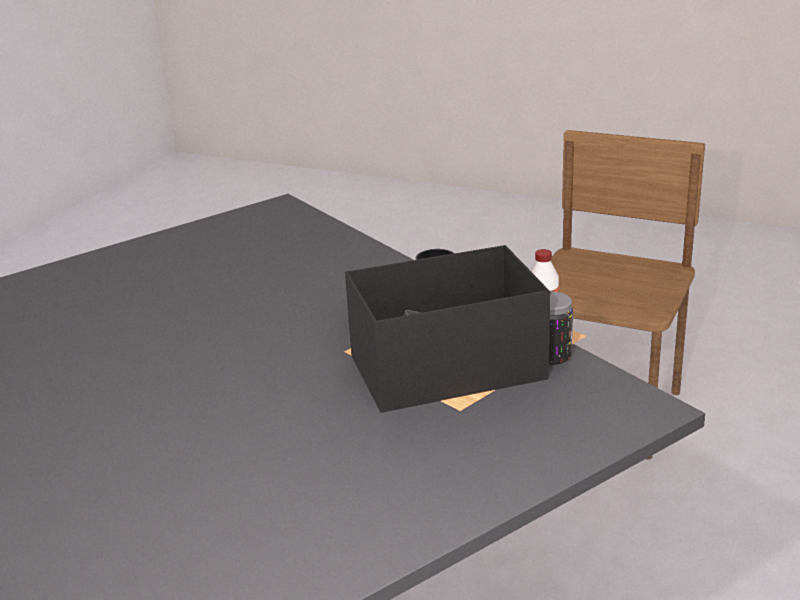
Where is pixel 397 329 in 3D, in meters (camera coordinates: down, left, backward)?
(0.047, 0.004, -1.675)

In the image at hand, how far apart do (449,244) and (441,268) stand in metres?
2.70

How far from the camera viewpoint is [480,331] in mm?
1722

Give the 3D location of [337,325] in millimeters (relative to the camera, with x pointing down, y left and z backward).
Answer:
(49, 120, -2014)

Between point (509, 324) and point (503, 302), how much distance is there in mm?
44

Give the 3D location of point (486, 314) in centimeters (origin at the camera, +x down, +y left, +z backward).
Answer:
(2.4, -14.1, -171.1)

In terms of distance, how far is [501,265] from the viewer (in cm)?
191.0

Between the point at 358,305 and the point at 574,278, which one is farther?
the point at 574,278

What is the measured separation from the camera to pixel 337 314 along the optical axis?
6.742 feet

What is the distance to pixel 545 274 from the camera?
6.180ft

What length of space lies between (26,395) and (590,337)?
2.36 m

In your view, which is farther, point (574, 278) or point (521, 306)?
point (574, 278)

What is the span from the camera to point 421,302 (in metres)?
1.90

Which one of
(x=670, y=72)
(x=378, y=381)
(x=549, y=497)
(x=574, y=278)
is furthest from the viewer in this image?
(x=670, y=72)

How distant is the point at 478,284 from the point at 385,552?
2.075 feet

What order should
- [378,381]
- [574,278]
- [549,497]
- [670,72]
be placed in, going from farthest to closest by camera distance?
[670,72]
[574,278]
[378,381]
[549,497]

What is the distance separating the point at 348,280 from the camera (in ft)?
5.94

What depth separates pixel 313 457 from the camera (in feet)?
5.36

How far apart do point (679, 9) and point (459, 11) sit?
39.02 inches

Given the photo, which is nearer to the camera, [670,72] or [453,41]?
[670,72]

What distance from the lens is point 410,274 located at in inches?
73.39

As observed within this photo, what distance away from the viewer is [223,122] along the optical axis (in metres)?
5.63

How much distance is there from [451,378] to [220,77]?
4.12 meters
